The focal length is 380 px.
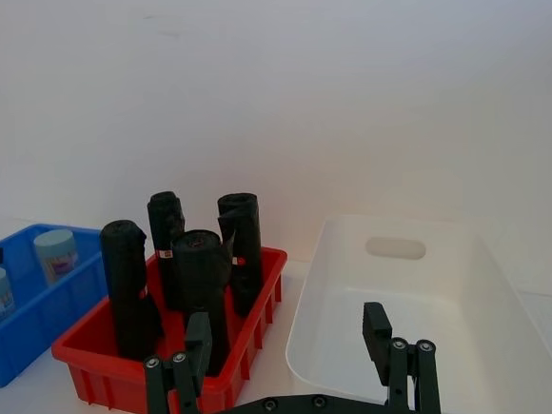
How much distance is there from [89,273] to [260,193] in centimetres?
26.7

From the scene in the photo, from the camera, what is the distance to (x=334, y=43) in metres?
0.48

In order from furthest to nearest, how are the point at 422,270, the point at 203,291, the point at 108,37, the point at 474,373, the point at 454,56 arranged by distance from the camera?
the point at 108,37 → the point at 422,270 → the point at 454,56 → the point at 474,373 → the point at 203,291

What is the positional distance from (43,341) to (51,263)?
4.82 inches

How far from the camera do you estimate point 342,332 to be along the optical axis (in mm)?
463

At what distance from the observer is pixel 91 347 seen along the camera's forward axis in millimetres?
390

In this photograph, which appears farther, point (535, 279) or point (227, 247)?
point (535, 279)

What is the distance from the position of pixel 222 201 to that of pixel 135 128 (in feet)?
0.90

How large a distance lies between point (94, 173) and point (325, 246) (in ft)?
1.47

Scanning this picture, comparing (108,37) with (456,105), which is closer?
(456,105)

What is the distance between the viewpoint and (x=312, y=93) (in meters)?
0.51

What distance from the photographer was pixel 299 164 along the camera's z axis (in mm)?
559

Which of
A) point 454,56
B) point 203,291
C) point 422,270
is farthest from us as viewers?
point 422,270

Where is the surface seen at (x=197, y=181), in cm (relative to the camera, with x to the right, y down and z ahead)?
(-13.0, -4.3, 62.2)

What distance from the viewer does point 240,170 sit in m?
0.59

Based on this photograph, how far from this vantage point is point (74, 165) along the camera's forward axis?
26.80 inches

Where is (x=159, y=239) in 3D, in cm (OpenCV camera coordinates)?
(-14.3, 4.0, 46.0)

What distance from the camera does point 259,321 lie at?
1.381 ft

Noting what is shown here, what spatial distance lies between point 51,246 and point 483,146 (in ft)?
1.93

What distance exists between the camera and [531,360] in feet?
0.99

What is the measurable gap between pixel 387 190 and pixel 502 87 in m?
0.19

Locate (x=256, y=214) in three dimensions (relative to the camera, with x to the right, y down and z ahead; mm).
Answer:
(-23, 9, 441)

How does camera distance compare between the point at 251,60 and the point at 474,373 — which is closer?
the point at 474,373
